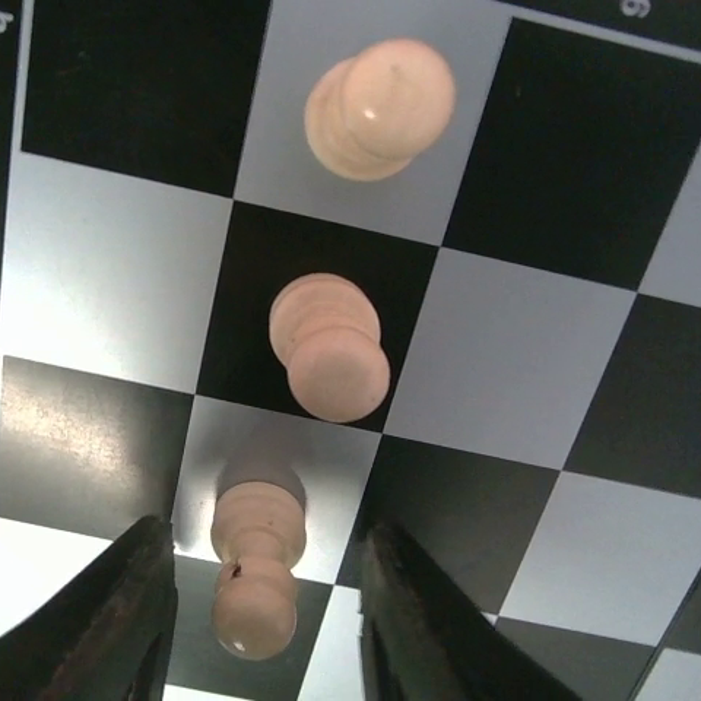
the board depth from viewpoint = 84mm
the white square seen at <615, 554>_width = 31mm
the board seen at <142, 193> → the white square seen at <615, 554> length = 102mm
